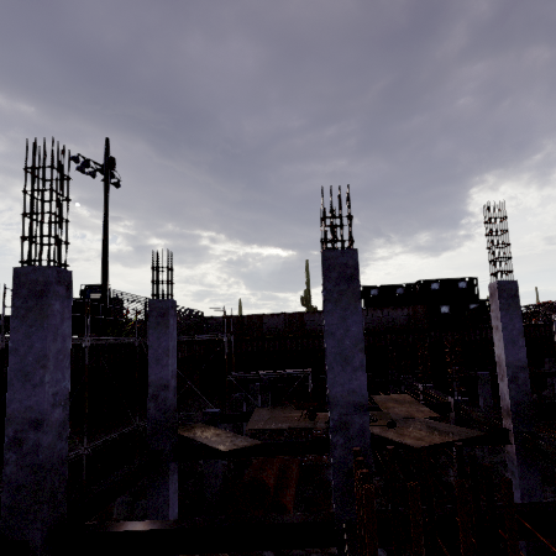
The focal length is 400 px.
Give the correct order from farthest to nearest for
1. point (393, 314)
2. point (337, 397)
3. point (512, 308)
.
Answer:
point (393, 314) > point (512, 308) > point (337, 397)

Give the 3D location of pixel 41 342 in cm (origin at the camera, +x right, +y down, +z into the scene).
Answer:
(-370, 104, 665)

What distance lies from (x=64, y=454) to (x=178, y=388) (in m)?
22.3

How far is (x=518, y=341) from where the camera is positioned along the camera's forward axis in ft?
34.1

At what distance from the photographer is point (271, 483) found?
15.3 metres

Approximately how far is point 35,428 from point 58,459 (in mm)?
687

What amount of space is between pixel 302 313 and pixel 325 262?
3223 cm

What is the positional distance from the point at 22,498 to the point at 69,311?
9.55 ft

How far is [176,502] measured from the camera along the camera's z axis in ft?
37.0

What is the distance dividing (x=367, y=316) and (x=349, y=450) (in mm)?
32623

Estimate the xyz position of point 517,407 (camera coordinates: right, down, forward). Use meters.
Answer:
(6.57, 3.54, 10.11)

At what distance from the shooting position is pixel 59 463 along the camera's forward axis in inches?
264

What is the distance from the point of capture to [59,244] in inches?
287

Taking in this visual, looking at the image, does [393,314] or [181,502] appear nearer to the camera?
[181,502]

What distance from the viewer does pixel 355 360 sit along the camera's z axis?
602 centimetres

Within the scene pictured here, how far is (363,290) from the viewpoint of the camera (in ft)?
141

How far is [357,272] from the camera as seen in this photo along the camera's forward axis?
6237mm

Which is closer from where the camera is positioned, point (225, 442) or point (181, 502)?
point (225, 442)

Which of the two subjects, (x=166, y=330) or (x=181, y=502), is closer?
(x=166, y=330)

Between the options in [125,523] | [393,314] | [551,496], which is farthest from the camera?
[393,314]

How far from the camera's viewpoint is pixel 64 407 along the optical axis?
6.94 meters

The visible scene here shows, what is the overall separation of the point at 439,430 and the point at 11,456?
31.9ft

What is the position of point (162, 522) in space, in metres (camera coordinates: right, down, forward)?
(-1.79, 3.86, 6.35)
